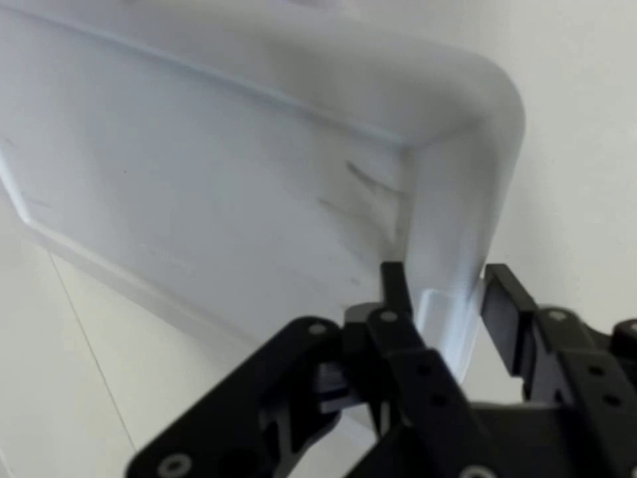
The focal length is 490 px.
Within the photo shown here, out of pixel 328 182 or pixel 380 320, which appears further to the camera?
pixel 328 182

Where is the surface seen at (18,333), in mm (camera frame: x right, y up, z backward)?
(-330, -105, -563)

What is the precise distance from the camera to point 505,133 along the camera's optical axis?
0.443 feet

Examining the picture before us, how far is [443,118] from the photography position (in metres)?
0.137

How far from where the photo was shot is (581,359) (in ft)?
0.319

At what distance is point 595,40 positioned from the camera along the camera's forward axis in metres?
0.241

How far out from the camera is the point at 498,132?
0.439 feet

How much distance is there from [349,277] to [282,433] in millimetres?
87

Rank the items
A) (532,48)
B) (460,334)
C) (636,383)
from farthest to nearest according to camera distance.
(532,48), (460,334), (636,383)

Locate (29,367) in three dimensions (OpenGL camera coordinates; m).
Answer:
(-0.326, -0.146, -0.577)

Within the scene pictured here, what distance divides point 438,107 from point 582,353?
0.247 feet

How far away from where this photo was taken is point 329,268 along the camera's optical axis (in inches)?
7.42

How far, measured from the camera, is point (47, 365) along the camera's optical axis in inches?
22.02

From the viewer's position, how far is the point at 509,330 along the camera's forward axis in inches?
5.38

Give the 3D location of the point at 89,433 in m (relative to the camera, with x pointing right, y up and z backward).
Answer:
(-0.257, -0.219, -0.569)

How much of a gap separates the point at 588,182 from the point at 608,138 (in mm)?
25

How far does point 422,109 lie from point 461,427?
0.092 meters

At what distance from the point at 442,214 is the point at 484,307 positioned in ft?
0.124

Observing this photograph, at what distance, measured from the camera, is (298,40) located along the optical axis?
0.495ft

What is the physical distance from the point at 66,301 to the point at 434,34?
0.433 meters

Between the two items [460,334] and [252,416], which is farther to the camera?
[460,334]

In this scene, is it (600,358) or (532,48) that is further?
(532,48)

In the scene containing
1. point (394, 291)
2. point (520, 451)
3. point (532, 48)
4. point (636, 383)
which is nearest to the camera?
point (520, 451)
